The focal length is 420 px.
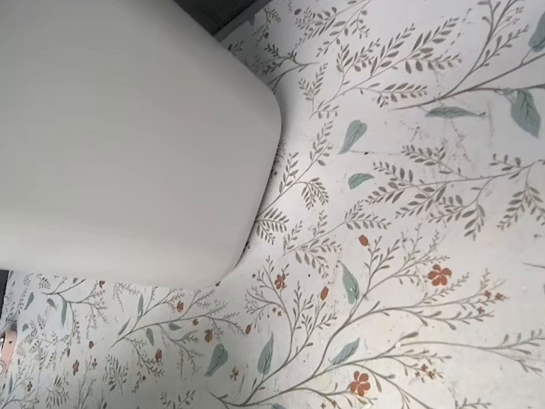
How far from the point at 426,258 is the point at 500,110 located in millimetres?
105

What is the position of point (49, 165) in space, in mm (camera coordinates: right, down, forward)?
(-128, -21, 253)

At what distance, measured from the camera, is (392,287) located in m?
0.29

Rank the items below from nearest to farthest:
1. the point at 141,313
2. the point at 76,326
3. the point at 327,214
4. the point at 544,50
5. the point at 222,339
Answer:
1. the point at 544,50
2. the point at 327,214
3. the point at 222,339
4. the point at 141,313
5. the point at 76,326

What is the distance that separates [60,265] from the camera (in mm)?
289

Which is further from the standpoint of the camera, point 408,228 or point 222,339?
point 222,339

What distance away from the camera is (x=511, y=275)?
244mm

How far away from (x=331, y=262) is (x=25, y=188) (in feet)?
0.69

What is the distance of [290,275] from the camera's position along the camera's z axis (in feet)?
1.18

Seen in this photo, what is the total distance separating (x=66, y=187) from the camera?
264 mm

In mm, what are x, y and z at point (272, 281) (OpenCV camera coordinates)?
(1, 64, 370)

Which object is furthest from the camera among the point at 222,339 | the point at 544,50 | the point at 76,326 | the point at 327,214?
the point at 76,326

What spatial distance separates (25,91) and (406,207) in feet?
0.81

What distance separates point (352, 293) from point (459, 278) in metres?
0.08

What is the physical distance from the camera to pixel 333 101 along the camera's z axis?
379 mm

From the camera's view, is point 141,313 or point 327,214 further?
point 141,313

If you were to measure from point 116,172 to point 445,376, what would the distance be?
0.24 metres

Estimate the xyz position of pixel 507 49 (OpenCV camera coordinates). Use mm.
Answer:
(163, -100, 283)

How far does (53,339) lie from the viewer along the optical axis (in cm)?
61.0

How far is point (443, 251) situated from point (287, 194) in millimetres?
153

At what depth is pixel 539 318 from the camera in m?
0.23

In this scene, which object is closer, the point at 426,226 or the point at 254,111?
the point at 426,226

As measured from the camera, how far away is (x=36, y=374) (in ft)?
2.02
